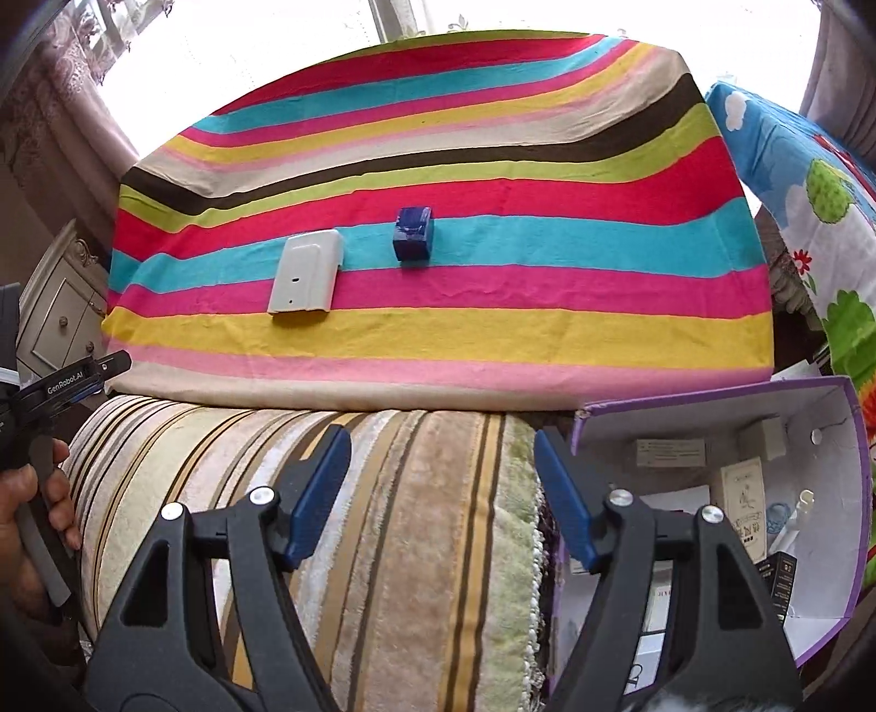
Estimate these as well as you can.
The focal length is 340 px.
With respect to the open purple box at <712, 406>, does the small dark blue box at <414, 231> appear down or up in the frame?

Up

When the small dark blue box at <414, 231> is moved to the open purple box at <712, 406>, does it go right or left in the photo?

Right

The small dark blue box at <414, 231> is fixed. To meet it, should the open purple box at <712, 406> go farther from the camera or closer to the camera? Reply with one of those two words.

Farther

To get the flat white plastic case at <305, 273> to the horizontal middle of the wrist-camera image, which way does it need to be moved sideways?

Right

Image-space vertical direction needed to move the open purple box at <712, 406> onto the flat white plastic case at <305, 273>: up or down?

Up

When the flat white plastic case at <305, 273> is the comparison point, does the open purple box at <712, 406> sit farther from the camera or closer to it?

Closer

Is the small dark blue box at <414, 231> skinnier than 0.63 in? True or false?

False

